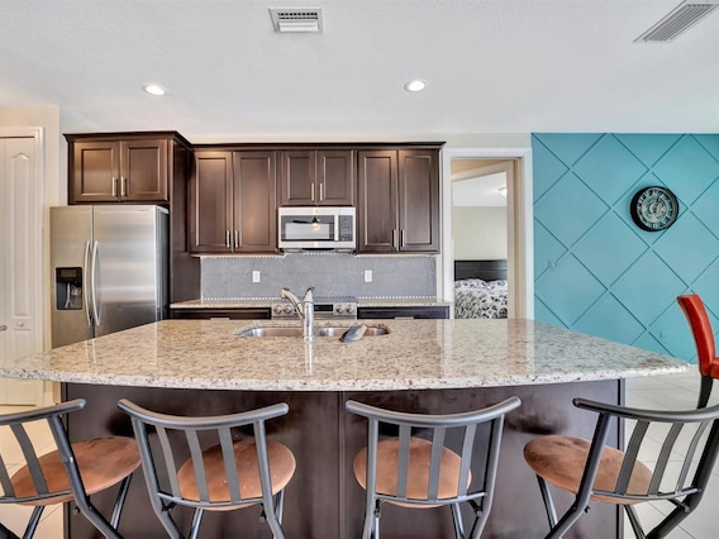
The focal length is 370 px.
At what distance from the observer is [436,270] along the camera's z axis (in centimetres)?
396

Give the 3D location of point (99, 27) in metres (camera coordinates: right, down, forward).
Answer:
(-1.50, -1.40, 2.07)

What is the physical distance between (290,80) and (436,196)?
1726mm

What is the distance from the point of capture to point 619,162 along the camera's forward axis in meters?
4.08

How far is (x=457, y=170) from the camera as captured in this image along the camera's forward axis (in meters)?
5.09

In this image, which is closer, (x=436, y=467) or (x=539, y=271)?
(x=436, y=467)

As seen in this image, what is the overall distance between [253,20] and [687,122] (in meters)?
4.26

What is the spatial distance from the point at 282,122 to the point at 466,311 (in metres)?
3.87

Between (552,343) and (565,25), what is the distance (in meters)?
1.87

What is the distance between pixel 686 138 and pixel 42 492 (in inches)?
229

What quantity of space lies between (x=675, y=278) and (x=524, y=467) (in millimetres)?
3944

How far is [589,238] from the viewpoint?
4034mm

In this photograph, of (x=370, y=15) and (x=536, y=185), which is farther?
(x=536, y=185)

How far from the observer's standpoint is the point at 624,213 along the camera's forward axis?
4.08 m

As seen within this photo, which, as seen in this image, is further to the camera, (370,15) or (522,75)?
(522,75)

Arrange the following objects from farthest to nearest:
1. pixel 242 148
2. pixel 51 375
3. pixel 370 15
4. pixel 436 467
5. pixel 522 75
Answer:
pixel 242 148
pixel 522 75
pixel 370 15
pixel 51 375
pixel 436 467

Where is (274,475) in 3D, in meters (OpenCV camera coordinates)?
(-0.26, 0.62, 1.10)

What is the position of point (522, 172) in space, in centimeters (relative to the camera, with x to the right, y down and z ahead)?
(171, -102, 398)

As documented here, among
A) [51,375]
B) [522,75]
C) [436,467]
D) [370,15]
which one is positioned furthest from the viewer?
[522,75]

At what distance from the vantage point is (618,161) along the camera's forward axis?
4075mm

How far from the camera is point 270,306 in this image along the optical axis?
3349 millimetres

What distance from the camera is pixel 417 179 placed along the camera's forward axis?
367cm

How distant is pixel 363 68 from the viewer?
259cm
